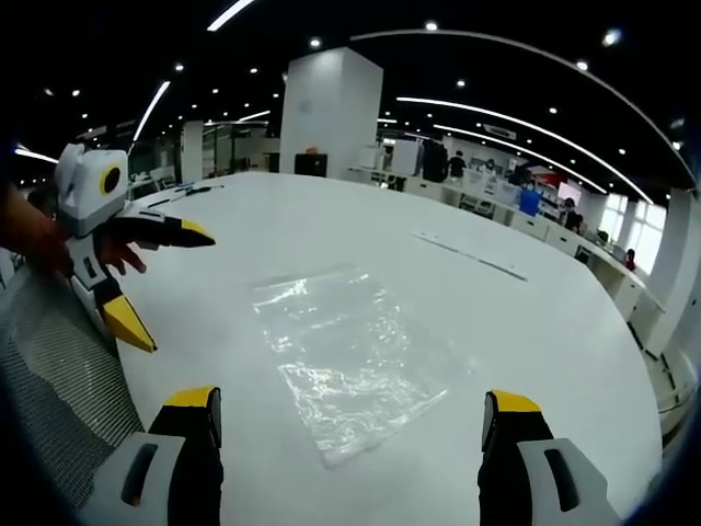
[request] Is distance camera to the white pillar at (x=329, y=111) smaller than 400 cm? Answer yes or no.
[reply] Yes
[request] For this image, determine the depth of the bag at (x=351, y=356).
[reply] About 21.0 cm
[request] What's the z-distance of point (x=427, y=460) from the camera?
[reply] About 12.4 cm
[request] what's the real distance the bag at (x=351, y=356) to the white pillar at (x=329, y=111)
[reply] About 285.8 cm
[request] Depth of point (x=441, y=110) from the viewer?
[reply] About 402.5 cm
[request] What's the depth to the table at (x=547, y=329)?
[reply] About 26.2 cm
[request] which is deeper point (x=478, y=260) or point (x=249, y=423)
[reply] Point (x=478, y=260)
